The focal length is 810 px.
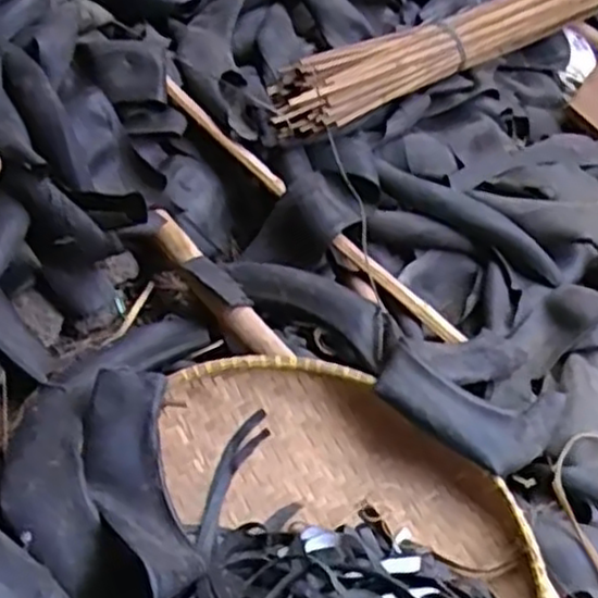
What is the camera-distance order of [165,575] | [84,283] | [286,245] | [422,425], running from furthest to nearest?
[286,245], [84,283], [422,425], [165,575]

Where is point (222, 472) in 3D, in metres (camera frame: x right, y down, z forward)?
(-0.091, 0.204, 0.969)

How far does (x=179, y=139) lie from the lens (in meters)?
1.25

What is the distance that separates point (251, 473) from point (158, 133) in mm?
552

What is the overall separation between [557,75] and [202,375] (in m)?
0.99

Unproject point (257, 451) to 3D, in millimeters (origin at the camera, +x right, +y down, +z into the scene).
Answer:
(-51, 183, 985)

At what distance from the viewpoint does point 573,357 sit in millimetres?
1136

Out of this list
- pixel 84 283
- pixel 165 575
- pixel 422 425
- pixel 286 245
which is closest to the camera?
pixel 165 575

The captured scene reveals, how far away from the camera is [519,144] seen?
1.48 m

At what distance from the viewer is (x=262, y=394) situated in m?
1.00

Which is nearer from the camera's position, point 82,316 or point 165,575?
point 165,575

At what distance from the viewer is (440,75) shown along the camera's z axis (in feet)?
4.53

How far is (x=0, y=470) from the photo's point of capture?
35.38 inches

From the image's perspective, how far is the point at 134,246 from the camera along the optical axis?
1.14m

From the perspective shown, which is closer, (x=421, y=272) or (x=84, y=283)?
(x=84, y=283)

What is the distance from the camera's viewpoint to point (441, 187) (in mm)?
1235

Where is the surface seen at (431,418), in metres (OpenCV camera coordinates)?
(0.153, 0.137, 0.954)

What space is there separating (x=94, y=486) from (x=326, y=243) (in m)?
0.49

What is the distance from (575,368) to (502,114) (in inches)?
20.63

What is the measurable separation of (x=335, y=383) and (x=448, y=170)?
0.47 meters

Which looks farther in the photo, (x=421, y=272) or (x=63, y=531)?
(x=421, y=272)

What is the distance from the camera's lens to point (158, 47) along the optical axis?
1295 mm

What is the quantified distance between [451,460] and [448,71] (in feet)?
2.36
